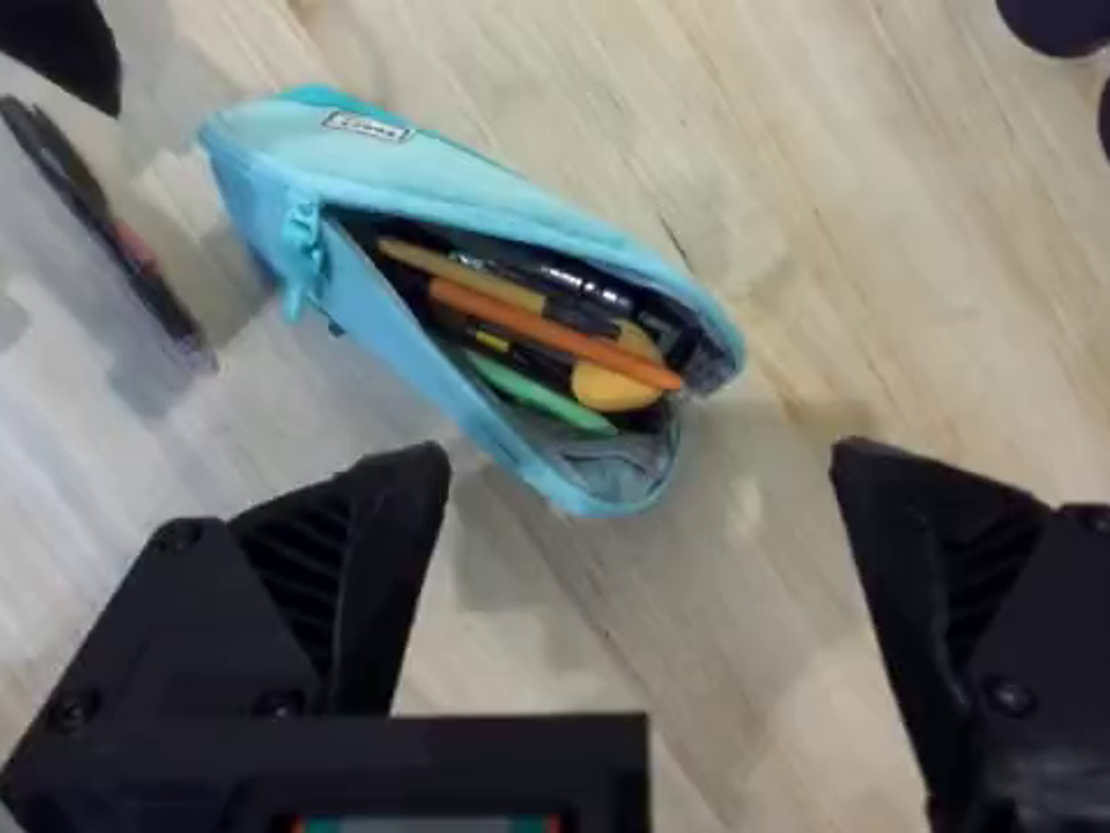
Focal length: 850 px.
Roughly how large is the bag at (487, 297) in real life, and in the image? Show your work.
Physical size ≈ 22.4 cm
Opposite edges: (221, 113), (679, 430)
Size in the image = sqrt((679 - 221)^2 + (430 - 113)^2) = 557 px
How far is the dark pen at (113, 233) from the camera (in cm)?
36.5
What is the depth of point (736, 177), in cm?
40.4
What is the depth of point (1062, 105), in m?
0.42
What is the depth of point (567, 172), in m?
0.40
